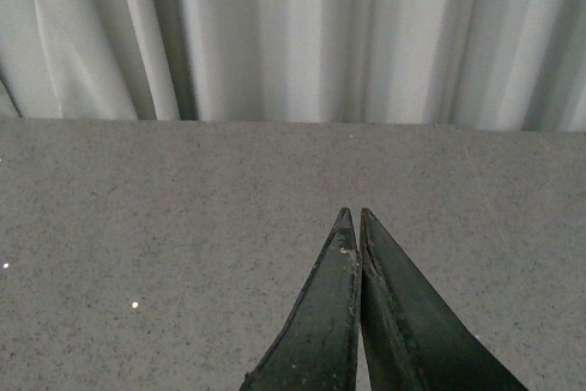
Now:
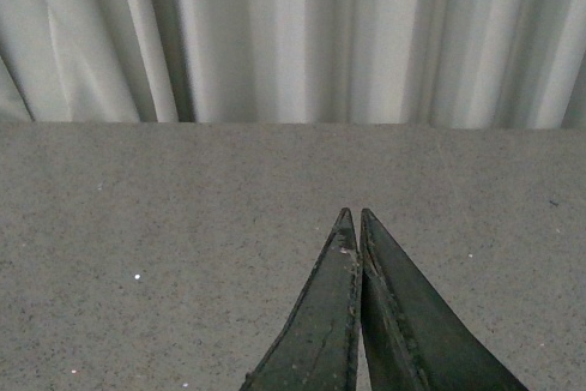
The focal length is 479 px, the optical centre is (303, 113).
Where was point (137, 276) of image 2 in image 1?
[134, 304]
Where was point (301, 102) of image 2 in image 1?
[314, 100]
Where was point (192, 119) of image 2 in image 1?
[194, 117]
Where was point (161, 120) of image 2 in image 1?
[160, 118]
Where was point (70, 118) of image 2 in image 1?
[60, 114]
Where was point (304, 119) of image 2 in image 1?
[318, 118]
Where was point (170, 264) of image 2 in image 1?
[172, 290]
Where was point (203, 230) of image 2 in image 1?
[208, 249]
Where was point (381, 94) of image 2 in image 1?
[402, 92]
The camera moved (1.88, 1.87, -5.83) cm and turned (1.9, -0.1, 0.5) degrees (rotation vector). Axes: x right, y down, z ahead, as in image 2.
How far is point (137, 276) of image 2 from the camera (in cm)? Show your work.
In image 1: (134, 304)
Lens distortion: small
Corrected for the turn = (134, 304) rotated by (-1.9, 0.1, -0.5) degrees = (134, 324)
Shift in y = 324 - 276 = 48 px
Pixels from centre = 324 - 113 = 211 px
Depth = (focal length × move down - pixels from centre × move ahead) / shift = (479 × 1.87 - 211 × (-5.83)) / 48 = (895.73 - (-1230.13)) / 48 = 2125.86 / 48 = 44.3 cm
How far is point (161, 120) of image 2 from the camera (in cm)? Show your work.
In image 1: (160, 118)
Lens distortion: small
Corrected for the turn = (160, 118) rotated by (-1.9, 0.1, -0.5) degrees = (161, 135)
Shift in y = 135 - 120 = 15 px
Pixels from centre = 135 - 113 = 22 px
Depth = (focal length × move down - pixels from centre × move ahead) / shift = (479 × 1.87 - 22 × (-5.83)) / 15 = (895.73 - (-128.26)) / 15 = 1023.99 / 15 = 68.3 cm
